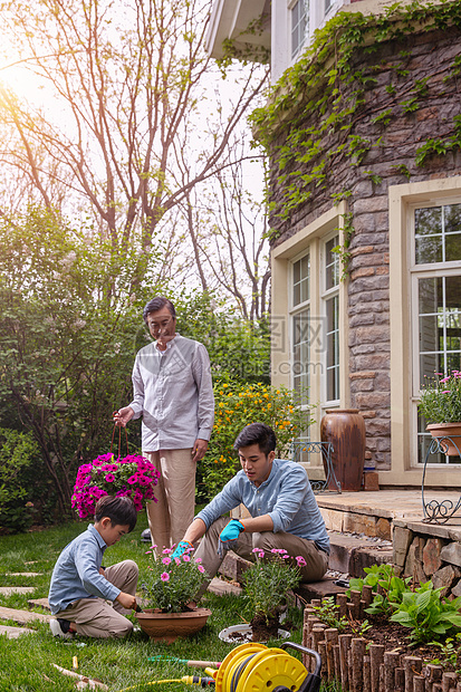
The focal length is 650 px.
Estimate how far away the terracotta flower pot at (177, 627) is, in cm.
273.2
